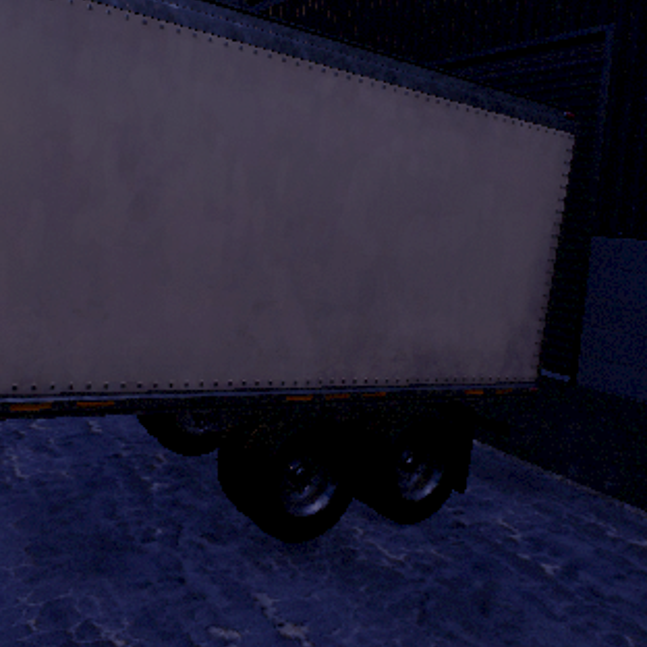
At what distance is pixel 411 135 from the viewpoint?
5.57 m

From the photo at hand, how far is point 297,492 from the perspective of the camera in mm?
5786

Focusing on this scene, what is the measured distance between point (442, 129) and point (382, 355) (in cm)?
199

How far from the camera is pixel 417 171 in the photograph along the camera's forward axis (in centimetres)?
568

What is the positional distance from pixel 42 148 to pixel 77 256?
2.30ft

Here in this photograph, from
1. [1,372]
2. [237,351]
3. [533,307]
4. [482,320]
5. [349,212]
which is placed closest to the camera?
[1,372]

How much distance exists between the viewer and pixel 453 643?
15.4 feet

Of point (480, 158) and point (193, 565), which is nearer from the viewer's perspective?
point (193, 565)

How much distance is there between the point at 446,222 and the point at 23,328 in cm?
369

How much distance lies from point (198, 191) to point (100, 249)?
803 mm

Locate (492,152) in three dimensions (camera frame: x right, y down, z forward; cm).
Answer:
(148, -156, 618)

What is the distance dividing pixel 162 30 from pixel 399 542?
4579 millimetres

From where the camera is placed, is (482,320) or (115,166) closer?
(115,166)

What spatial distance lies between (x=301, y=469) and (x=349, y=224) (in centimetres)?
208

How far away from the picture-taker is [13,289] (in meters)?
3.86

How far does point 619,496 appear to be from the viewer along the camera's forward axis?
696 cm

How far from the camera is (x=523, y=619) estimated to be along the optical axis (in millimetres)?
5147

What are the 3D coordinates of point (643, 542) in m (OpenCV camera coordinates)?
(2.94, 2.03, 6.86)

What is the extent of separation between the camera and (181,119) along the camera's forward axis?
14.2 ft

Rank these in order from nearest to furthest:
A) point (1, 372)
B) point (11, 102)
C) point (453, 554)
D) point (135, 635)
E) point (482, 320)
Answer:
point (11, 102)
point (1, 372)
point (135, 635)
point (453, 554)
point (482, 320)

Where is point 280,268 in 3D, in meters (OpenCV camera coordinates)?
(-0.35, -0.43, 5.03)

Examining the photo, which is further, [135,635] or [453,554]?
[453,554]

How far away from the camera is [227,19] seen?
438cm
